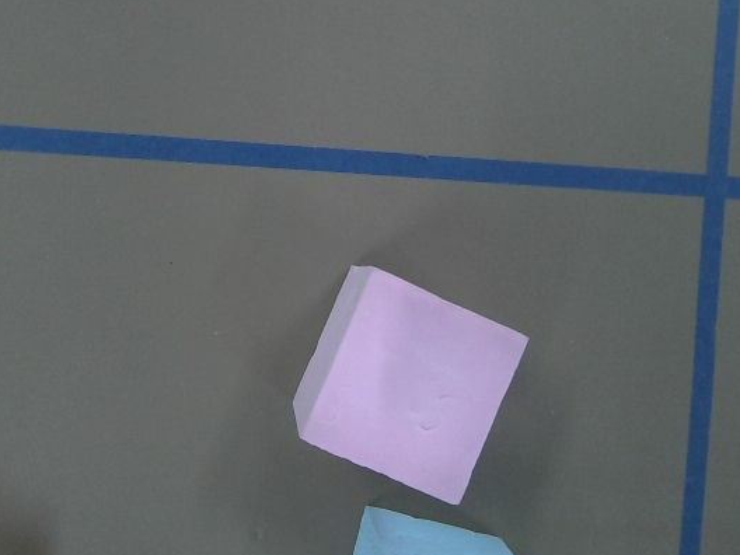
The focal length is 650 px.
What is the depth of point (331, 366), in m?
0.22
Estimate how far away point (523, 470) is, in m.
0.28
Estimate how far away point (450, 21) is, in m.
0.28
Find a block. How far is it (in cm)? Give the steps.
Position in the image: (408, 373)
Opposite edges: (369, 467), (442, 299)
Apparent size = sqrt((442 - 369)^2 + (467 - 299)^2) = 183 px
Actual size: about 6.2 cm
Depth = focal length * actual size / apparent size = 650 * 6.2 / 183 = 22.0 cm
